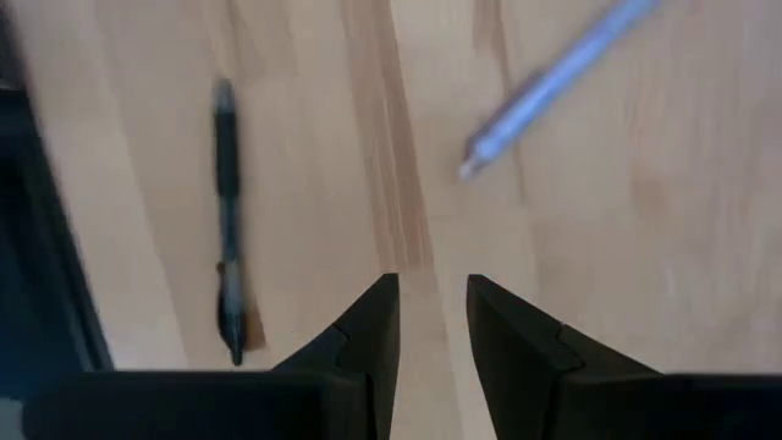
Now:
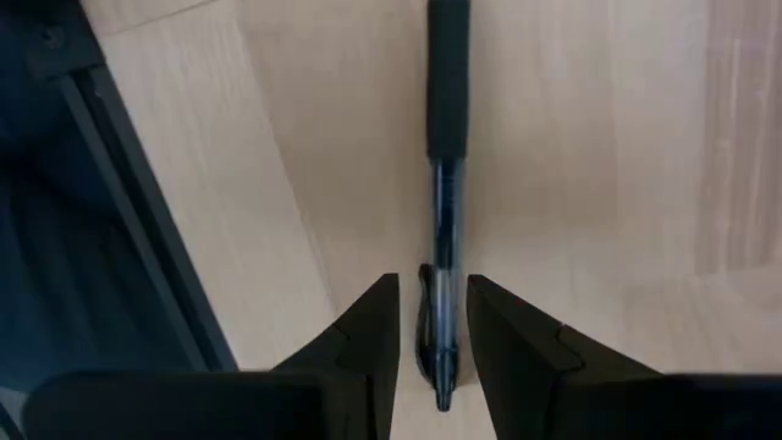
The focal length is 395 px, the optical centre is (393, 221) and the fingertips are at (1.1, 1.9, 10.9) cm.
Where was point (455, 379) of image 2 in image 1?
[243, 342]
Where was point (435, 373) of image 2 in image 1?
[229, 338]
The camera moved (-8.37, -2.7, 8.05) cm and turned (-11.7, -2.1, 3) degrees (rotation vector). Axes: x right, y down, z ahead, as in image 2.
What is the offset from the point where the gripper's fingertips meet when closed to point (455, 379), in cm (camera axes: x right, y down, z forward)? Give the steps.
In image 1: (243, 342)
Lens distortion: small
With the camera's turn undone = (243, 342) rotated by (11.7, 2.1, -3) degrees = (269, 264)
Shift in x = 269 - 455 = -186 px
Pixels from centre = 269 - 393 = -124 px
Depth = (focal length * move right - pixels from centre * move ahead) / shift = (395 * (-8.37) - (-124) * 8.05) / (-186) = (-3306.15 - (-998.2)) / (-186) = -2307.95 / (-186) = 12.4 cm
Right of the camera = (x - centre x) * depth / focal length = (455 - 393) * 12.4 / 395 = 1.9 cm
Down from the camera = (y - centre y) * depth / focal length = (379 - 221) * 12.4 / 395 = 5.0 cm
Offset = (right, down, depth) - fingertips = (1.9, 5.0, 12.4) - (1.1, 1.9, 10.9) = (0.8, 3.1, 1.5) cm
Between the fingers? no
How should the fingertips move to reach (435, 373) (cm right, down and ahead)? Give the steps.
In image 1: (229, 338)
Lens distortion: small
With the camera's turn undone = (229, 338) rotated by (11.7, 2.1, -3) degrees = (256, 261)
Shift in x = 256 - 435 = -179 px
Pixels from centre = 256 - 393 = -137 px
Depth = (focal length * move right - pixels from centre * move ahead) / shift = (395 * (-8.37) - (-137) * 8.05) / (-179) = (-3306.15 - (-1102.85)) / (-179) = -2203.3 / (-179) = 12.3 cm
Right of the camera = (x - centre x) * depth / focal length = (435 - 393) * 12.3 / 395 = 1.3 cm
Down from the camera = (y - centre y) * depth / focal length = (373 - 221) * 12.3 / 395 = 4.7 cm
Offset = (right, down, depth) - fingertips = (1.3, 4.7, 12.3) - (1.1, 1.9, 10.9) = (0.2, 2.8, 1.4) cm
Between the fingers? no
